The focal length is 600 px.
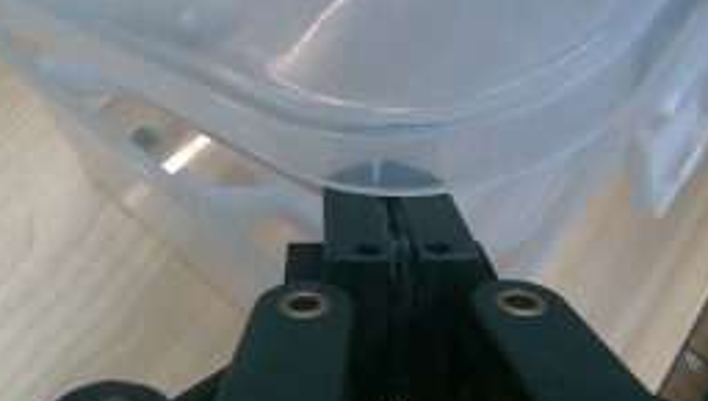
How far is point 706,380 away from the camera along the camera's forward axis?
0.316 m

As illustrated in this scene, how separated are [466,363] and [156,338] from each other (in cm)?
18.8

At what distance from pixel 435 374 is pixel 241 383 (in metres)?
0.036

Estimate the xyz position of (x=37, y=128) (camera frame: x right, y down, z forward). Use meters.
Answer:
(-0.144, -0.033, 0.268)

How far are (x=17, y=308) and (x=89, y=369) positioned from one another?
0.039m

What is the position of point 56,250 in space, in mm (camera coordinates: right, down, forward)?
(-126, 21, 249)

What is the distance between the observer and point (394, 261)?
9.3 centimetres

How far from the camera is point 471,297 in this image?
3.15 inches

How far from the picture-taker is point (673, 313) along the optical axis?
0.929ft

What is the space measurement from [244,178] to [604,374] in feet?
0.746

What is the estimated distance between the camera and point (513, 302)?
0.081 meters

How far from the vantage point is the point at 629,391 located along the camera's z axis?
0.062 metres

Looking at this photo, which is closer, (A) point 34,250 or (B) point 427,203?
(B) point 427,203

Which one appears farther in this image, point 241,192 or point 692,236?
point 692,236

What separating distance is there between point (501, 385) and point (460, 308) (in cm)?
1.5

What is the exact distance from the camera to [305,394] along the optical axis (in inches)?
2.43

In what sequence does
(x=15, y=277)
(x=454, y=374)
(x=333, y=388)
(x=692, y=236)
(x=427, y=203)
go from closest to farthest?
(x=333, y=388)
(x=454, y=374)
(x=427, y=203)
(x=15, y=277)
(x=692, y=236)

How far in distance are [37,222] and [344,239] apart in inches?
8.13

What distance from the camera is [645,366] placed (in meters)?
0.271

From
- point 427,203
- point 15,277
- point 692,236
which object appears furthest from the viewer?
point 692,236

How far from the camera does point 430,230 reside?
0.324ft

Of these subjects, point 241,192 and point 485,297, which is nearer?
point 485,297

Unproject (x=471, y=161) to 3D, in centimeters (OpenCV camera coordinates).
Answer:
(2.5, -0.8, 13.0)
